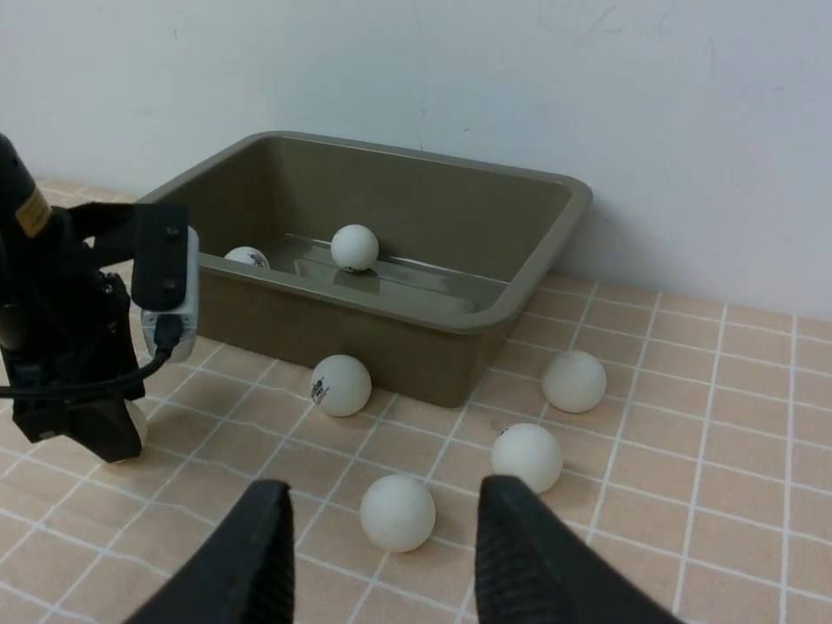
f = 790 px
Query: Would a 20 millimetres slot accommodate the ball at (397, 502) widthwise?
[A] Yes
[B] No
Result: B
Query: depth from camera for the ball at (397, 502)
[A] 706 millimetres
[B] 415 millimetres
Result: B
